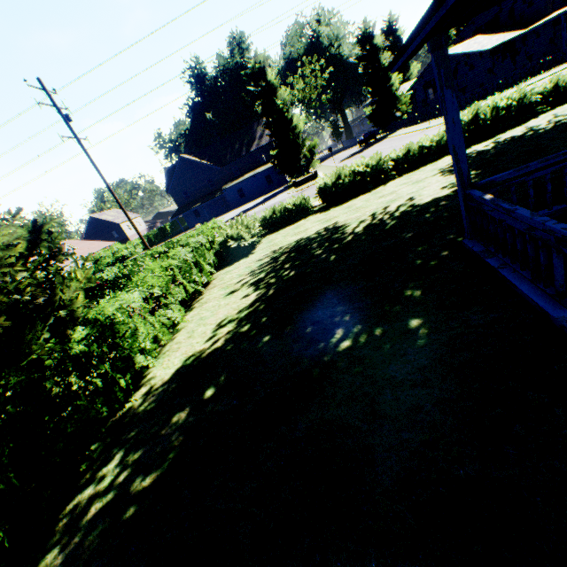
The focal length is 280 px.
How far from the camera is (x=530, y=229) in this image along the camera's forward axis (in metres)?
3.52

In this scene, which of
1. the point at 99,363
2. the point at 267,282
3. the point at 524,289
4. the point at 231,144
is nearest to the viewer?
the point at 524,289

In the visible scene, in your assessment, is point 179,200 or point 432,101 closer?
point 432,101

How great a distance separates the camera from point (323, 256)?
879cm

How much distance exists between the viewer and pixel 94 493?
414 cm

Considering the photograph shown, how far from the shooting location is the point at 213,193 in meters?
48.4

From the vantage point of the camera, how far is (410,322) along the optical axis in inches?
175

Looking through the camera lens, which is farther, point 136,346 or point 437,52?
point 136,346

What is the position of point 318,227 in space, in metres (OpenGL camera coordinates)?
(1.52, 2.44, -12.29)

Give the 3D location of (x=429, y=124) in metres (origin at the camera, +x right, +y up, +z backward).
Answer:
(15.17, 16.56, -29.52)

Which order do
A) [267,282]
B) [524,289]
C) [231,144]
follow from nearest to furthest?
[524,289]
[267,282]
[231,144]

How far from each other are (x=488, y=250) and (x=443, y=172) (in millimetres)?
8195

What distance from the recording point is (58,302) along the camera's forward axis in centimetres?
640

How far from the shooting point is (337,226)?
11.2 m

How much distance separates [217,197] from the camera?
4597 centimetres

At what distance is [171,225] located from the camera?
64.5 metres

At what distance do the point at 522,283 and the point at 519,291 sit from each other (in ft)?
0.44

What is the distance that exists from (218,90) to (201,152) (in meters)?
14.8

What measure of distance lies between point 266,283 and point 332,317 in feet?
12.2

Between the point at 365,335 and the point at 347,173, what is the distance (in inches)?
482

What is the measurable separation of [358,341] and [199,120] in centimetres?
6839

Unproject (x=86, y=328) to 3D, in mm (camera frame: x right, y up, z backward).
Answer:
(-4226, -959, -6078)

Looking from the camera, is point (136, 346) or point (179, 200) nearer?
point (136, 346)
